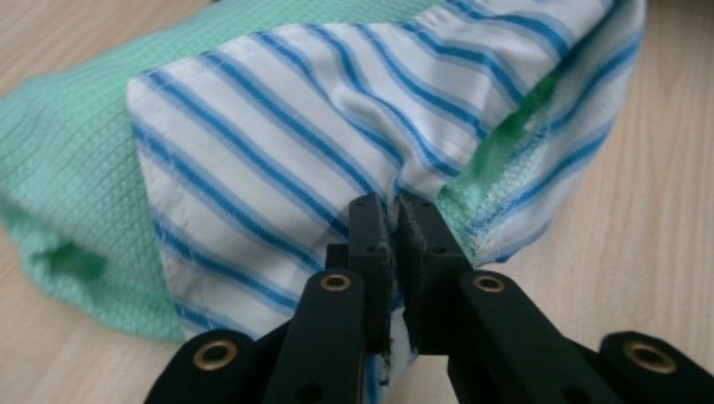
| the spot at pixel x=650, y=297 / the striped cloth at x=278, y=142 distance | 13.2 centimeters |
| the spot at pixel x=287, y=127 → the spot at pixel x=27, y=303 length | 9.5 centimeters |
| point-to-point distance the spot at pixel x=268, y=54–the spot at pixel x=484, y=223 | 7.0 centimeters |
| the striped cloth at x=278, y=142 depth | 8.2 centimeters |
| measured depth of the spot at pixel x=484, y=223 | 10.1 centimeters |
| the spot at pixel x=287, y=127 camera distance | 8.3 centimeters |
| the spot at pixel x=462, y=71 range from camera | 9.7 centimeters |
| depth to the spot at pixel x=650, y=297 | 12.2 centimeters |
